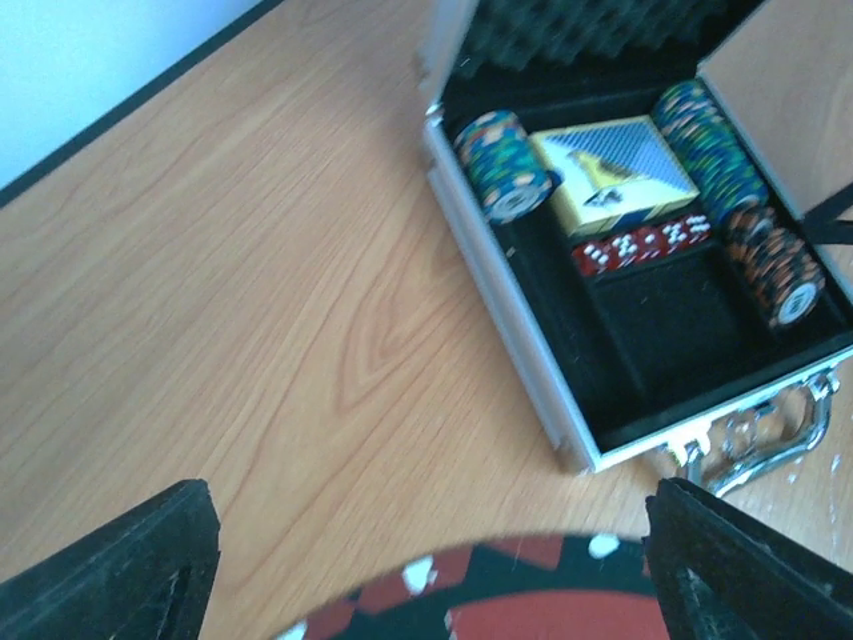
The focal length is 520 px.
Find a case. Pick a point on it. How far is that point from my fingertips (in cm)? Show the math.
Where the fingertips would meet: at (429, 512), depth ≈ 9.5 cm
Case: at (644, 356), depth ≈ 28.9 cm
Ahead = object depth − fingertip depth = 28.9 − 9.5 = 19.4 cm
Right of the fingertips ≈ 12.2 cm
Down from the fingertips ≈ -1.5 cm
Distance = √(ahead² + right² + down²) = √(19.4² + 12.2² + (-1.5)²) = 23.0 cm
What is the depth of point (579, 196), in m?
0.292
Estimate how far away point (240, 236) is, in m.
0.279
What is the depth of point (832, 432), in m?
0.300
